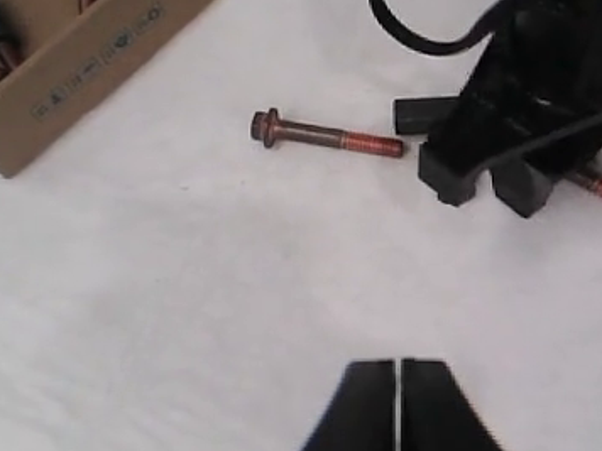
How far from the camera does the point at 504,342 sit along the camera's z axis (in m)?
0.35

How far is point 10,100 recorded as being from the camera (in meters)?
0.40

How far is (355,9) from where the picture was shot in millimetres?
433

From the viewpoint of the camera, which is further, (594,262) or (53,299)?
(53,299)

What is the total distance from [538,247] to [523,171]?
0.06 m

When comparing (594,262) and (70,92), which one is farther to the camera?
(70,92)

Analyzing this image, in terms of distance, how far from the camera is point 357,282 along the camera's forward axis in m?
0.38

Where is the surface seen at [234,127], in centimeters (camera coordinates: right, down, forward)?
(-3.3, -4.9, 42.1)

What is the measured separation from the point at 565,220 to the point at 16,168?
26.7 centimetres

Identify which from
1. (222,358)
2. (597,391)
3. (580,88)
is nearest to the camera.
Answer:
(580,88)

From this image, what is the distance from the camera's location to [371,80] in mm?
415

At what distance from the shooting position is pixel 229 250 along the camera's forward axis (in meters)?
0.40

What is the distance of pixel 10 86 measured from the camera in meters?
0.39

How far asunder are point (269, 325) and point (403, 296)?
2.41 inches

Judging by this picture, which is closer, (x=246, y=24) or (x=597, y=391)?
(x=597, y=391)

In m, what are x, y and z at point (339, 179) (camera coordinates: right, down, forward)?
(0.018, -0.022, 0.399)

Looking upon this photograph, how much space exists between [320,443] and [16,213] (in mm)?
363

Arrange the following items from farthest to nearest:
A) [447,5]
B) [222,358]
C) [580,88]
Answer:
1. [447,5]
2. [222,358]
3. [580,88]

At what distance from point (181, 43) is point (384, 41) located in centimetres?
10.7

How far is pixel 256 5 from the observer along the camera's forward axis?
0.45 m

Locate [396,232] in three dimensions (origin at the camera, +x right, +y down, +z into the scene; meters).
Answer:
(0.044, 0.003, 0.383)

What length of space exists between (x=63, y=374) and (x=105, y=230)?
0.07 metres

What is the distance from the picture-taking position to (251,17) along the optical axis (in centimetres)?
44.3
